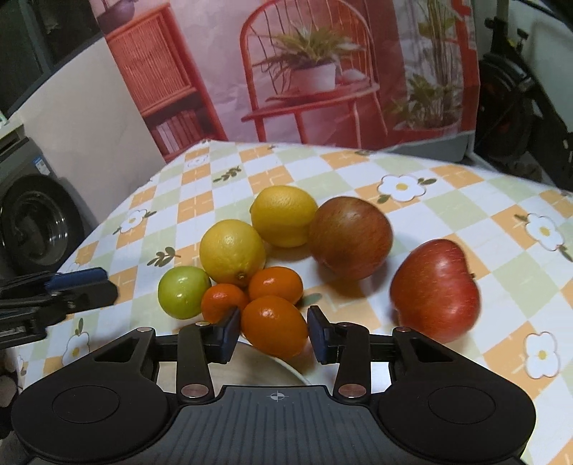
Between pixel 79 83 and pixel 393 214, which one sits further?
pixel 79 83

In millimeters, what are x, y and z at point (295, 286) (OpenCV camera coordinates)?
(15, 26, 195)

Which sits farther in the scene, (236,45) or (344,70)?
(344,70)

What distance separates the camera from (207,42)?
551 mm

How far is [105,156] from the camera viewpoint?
0.969 metres

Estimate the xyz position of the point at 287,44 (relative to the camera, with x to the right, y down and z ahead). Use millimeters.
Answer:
(38, -584, 594)

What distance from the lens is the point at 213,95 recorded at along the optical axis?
2.176 feet

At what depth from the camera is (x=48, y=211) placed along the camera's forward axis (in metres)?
0.891

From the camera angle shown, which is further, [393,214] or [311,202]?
[393,214]

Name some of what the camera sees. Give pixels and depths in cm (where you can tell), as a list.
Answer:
- green fruit (182,292): 20.3 cm
- brownish apple (349,235): 18.0 cm
- red apple (434,290): 12.9 cm
- washing machine (36,222)

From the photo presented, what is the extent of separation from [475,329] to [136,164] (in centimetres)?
124.0

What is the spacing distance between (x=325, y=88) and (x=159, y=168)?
766 mm

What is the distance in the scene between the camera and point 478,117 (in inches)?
32.09

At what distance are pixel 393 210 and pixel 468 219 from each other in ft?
0.273

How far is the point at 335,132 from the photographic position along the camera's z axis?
0.808m

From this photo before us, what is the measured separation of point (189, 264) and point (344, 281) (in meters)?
0.163

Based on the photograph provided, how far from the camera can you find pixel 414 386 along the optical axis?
0.053 meters

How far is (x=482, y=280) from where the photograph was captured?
0.169 m
